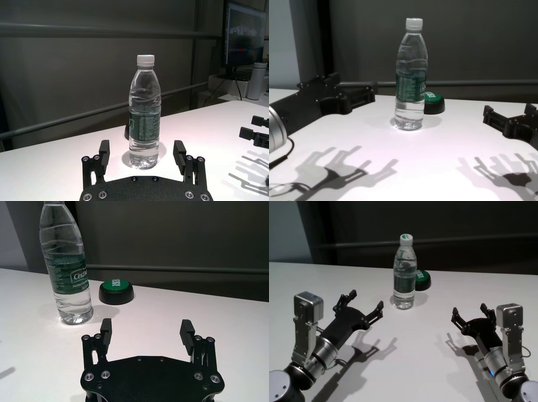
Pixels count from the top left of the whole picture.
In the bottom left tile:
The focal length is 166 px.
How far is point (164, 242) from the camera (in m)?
0.797
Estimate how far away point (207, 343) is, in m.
0.140
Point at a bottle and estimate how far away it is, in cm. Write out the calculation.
Pixel: (64, 263)
Endpoints: (46, 266), (85, 258)
Apparent size = √((85 - 46)² + (266 - 258)²) = 40 px
Actual size ≈ 6.0 cm
Depth = focal length × actual size / apparent size = 166 × 6.0 / 40 = 24.9 cm
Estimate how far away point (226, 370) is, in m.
0.222
